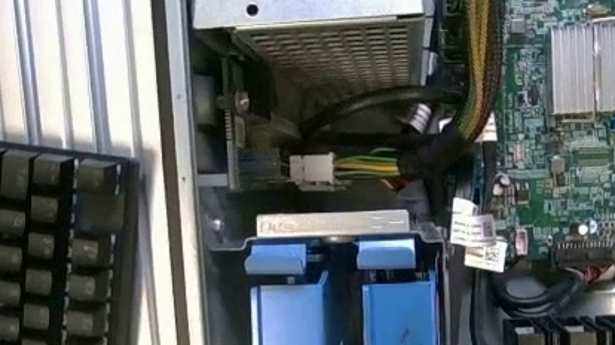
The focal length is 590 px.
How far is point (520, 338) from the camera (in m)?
0.233
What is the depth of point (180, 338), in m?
0.345
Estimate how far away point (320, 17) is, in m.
0.156
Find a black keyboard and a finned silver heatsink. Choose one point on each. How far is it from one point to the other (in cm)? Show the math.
Black keyboard: at (17, 237), depth ≈ 31.2 cm
Finned silver heatsink: at (594, 57), depth ≈ 28.6 cm
Difference in the image plane ≈ 31.3 cm
Depth difference = 31.2 - 28.6 = 2.6 cm
Straight-line distance = sqrt(difference in the image plane^2 + depth difference^2) = sqrt(31.3^2 + 2.6^2) = 31.4 cm
